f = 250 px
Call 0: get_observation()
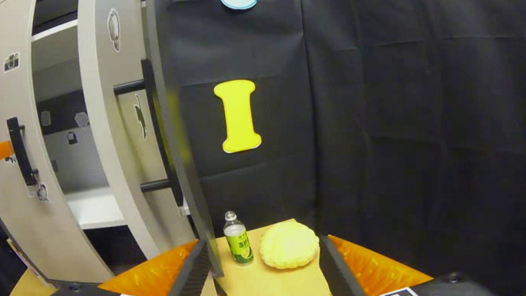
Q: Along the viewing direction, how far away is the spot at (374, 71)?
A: 25.7 in
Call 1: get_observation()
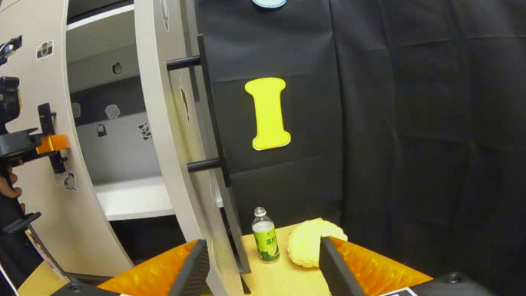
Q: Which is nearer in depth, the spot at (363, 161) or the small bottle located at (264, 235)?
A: the small bottle located at (264, 235)
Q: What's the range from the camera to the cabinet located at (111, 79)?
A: 20.6 in
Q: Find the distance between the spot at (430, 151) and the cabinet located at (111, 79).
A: 36.2 in
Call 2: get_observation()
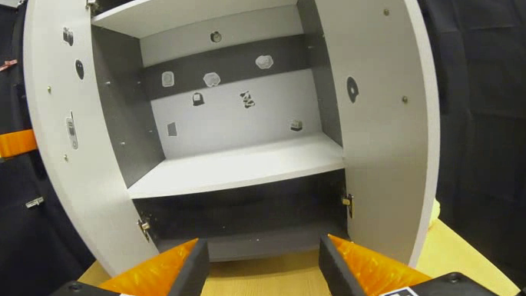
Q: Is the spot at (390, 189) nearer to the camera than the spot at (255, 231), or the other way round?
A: the spot at (390, 189)
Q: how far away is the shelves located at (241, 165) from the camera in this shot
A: 22.7 in
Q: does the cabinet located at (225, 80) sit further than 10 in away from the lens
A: yes
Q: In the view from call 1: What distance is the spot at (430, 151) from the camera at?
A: 24.1 in
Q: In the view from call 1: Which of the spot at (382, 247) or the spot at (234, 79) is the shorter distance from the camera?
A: the spot at (234, 79)
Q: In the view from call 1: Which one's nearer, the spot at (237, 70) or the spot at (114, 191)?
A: the spot at (114, 191)
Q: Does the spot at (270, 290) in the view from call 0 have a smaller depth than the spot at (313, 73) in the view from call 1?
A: yes
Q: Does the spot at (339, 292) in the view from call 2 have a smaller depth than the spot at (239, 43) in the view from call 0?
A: yes
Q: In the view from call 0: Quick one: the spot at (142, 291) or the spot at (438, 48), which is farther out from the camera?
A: the spot at (438, 48)
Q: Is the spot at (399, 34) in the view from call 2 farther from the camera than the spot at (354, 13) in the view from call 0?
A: no
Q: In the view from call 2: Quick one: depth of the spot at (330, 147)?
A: 22.7 in
